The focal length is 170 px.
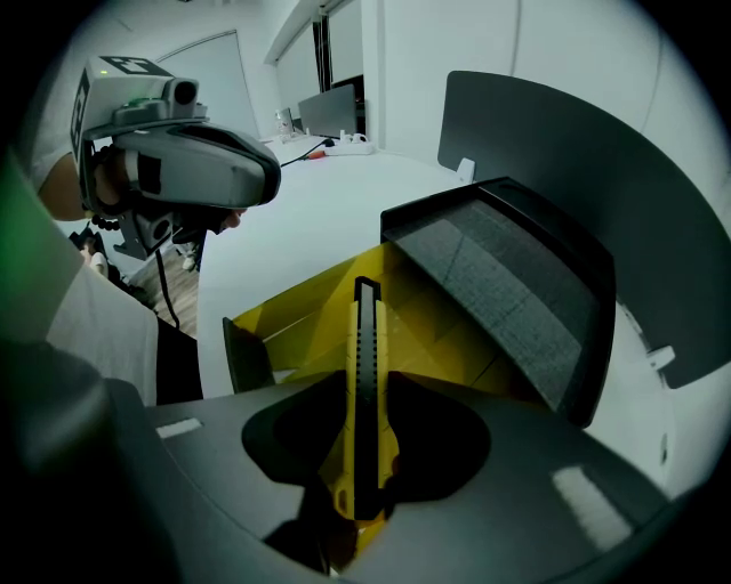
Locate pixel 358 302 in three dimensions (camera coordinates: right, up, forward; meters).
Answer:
(-0.007, -0.010, 0.119)

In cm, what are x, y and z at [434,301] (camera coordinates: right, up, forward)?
(6.6, -1.2, 16.4)

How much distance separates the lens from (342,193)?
314 mm

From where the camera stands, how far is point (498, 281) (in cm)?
11.1

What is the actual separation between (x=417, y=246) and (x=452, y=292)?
0.048 meters

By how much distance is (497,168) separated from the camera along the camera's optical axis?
10.29 inches

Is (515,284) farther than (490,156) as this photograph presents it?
No

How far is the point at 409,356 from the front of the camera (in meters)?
0.138

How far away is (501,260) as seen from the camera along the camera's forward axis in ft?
0.400

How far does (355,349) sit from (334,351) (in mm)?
46

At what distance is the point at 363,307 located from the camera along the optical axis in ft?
0.386

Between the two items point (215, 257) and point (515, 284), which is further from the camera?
point (215, 257)

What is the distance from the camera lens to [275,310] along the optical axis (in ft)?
0.446

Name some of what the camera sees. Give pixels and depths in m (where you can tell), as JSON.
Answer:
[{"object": "knife", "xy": [367, 375], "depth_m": 0.101}, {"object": "grey panel", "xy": [593, 193]}]

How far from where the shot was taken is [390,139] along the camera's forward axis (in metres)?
0.562

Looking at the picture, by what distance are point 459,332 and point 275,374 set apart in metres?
0.170

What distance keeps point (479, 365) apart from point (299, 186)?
0.464m

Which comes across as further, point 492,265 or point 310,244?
point 310,244
